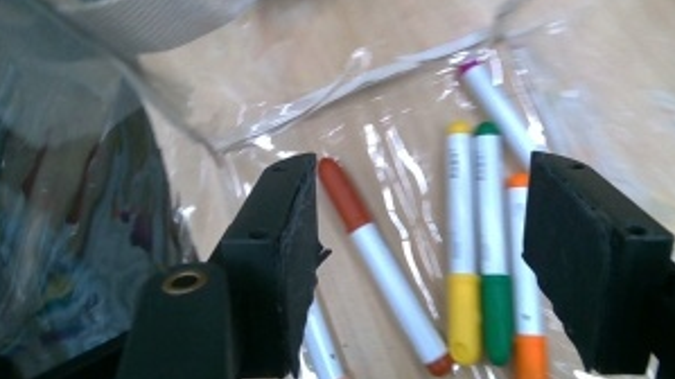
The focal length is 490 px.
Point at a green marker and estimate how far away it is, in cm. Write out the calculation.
Location: (488, 172)
Edge pixels: (487, 122), (500, 363)
Apparent size = √((500 − 487)² + (363 − 122)²) = 241 px
Actual size ≈ 13.3 cm
Distance = focal length × actual size / apparent size = 490 × 13.3 / 241 = 27.0 cm
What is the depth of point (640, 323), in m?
0.073
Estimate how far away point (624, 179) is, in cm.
29.3
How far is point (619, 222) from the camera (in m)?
0.073
